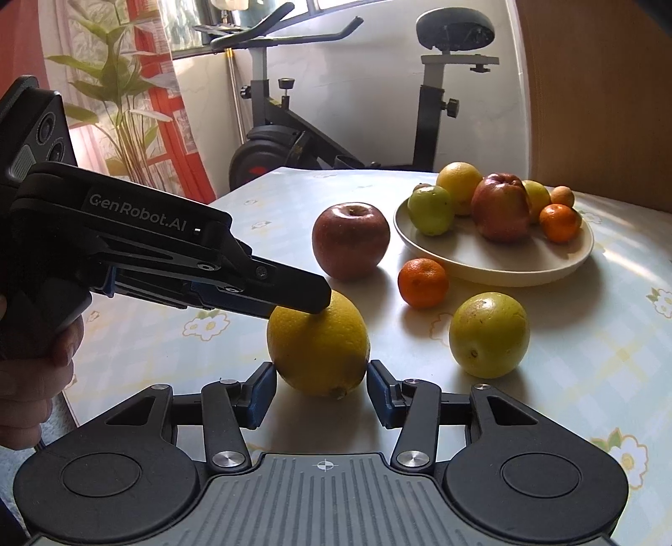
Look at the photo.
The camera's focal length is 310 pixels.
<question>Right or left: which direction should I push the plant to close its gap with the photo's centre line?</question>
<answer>Right.</answer>
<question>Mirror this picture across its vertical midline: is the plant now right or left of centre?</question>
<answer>Right.</answer>
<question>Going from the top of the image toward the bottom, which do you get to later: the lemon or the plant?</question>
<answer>The lemon.</answer>
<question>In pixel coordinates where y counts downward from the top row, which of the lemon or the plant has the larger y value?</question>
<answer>The lemon.</answer>
